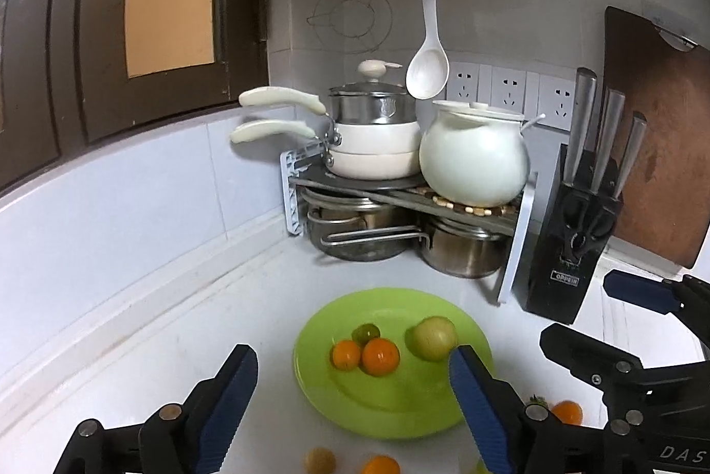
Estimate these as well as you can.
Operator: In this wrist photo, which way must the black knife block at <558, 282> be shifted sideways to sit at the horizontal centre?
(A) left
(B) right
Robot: A
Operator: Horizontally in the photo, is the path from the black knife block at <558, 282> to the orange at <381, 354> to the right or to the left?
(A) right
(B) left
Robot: B
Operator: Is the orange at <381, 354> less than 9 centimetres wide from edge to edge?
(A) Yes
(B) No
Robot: A
